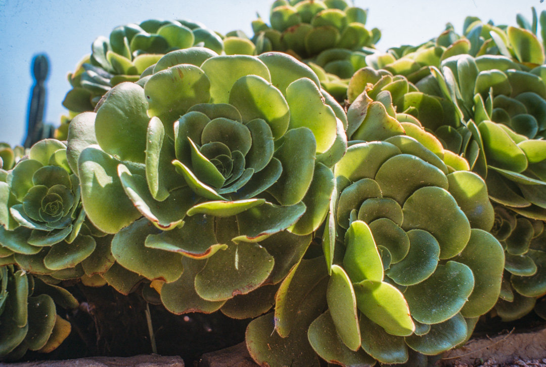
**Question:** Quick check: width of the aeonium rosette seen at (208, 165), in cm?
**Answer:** 19.9 centimetres

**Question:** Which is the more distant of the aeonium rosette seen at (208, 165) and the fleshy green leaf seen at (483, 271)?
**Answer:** The fleshy green leaf

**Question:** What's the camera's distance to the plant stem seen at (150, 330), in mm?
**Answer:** 438 millimetres

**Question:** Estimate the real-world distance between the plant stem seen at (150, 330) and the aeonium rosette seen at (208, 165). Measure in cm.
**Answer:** 22.0 centimetres

